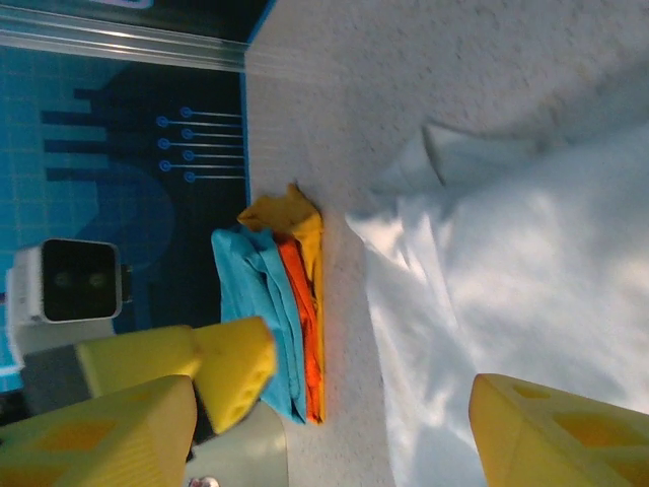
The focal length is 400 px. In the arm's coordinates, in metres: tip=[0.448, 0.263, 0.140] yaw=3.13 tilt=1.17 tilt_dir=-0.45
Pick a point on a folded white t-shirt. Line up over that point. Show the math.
Folded white t-shirt: pixel (526, 305)
Spot straight below the gripper: (580, 342)
Error right in the image ≈ -0.017 m
Error up in the image ≈ 0.010 m
Image right, in the arm's axes = (cos(yaw), sin(yaw)) = (cos(3.13), sin(3.13)) = (-1.000, 0.012)
Image up, in the arm's axes = (-sin(yaw), cos(yaw)) = (-0.012, -1.000)
Move = error right × image right + error up × image up = -0.017 × (-1.000, 0.012) + 0.010 × (-0.012, -1.000) = (0.017, -0.010) m
Target = tip + move = (0.448, 0.263) + (0.017, -0.010) = (0.465, 0.253) m
Length of the move = √(0.017² + (-0.010)²) = 0.01972 m
Lined up to begin with (within 0.02 m)? 0.01972 < 0.02, so yes
